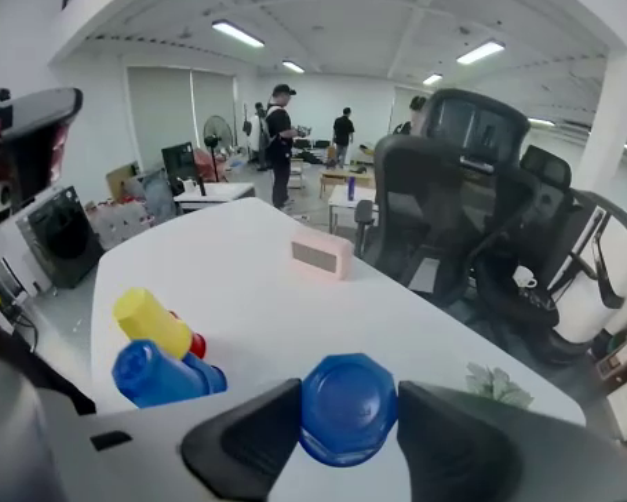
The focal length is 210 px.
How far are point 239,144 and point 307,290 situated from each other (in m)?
6.126

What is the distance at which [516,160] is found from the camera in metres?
0.376

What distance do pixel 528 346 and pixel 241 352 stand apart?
1523mm

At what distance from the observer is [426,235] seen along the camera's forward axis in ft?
2.194

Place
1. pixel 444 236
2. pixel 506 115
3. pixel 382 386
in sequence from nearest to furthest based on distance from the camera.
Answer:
pixel 382 386
pixel 506 115
pixel 444 236

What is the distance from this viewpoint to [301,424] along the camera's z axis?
0.080m

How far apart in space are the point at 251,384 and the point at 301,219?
2719mm

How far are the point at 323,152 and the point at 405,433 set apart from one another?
6124 millimetres

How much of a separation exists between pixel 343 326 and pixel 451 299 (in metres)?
0.688

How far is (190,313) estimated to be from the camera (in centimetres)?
36.0

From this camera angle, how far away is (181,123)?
360.2 centimetres

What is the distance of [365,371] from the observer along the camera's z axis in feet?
0.270

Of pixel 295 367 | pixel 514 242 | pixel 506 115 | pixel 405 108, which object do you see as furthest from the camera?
pixel 405 108

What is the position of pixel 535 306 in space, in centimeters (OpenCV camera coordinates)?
(112.4, 25.0, 66.7)

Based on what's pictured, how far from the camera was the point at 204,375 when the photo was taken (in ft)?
0.632

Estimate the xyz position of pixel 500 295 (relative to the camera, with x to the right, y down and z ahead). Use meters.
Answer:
(0.908, 0.195, 0.744)

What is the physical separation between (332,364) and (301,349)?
0.234 m

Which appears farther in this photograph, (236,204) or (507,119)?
(236,204)

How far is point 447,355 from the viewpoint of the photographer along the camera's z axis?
0.264 m

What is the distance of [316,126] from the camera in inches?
212.98

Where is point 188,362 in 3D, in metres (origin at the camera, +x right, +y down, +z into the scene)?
(-0.149, 0.121, 0.205)

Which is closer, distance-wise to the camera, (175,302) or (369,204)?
(175,302)

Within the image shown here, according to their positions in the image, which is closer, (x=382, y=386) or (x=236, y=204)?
(x=382, y=386)
